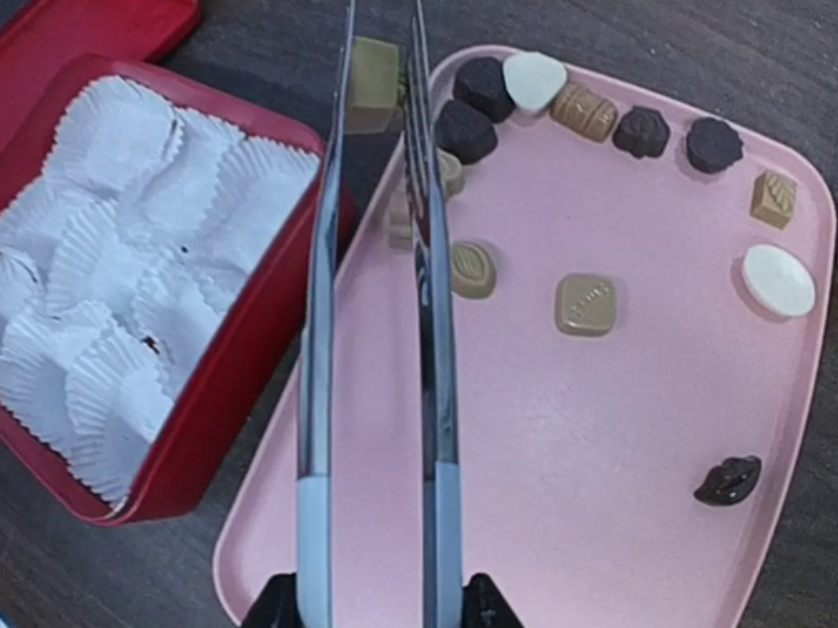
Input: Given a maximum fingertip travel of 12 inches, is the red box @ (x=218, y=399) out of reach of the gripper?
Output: No.
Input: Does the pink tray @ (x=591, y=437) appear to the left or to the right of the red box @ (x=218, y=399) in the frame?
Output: Right.
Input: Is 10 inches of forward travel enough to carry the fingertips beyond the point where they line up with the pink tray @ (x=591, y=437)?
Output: Yes.
